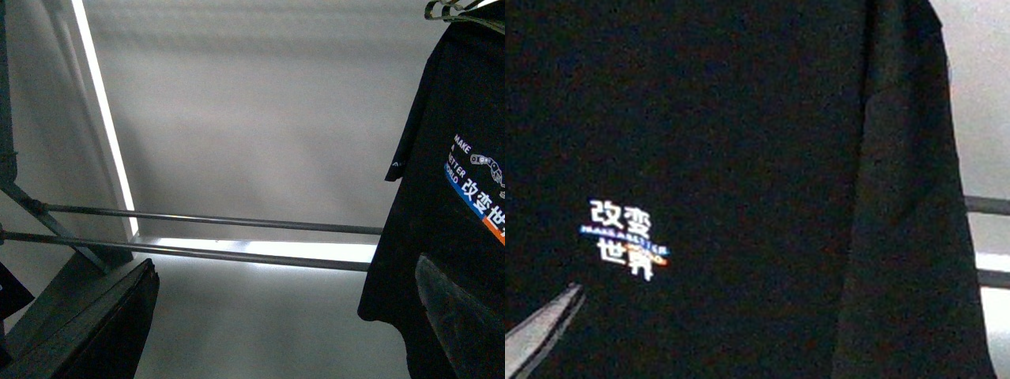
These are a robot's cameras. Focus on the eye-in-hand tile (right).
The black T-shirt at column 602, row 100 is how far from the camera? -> 12.3 in
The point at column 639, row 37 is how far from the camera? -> 11.7 in
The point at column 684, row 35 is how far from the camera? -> 11.7 in
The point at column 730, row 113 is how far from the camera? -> 12.5 in
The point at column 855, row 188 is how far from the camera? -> 12.9 in
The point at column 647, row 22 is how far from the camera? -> 11.6 in
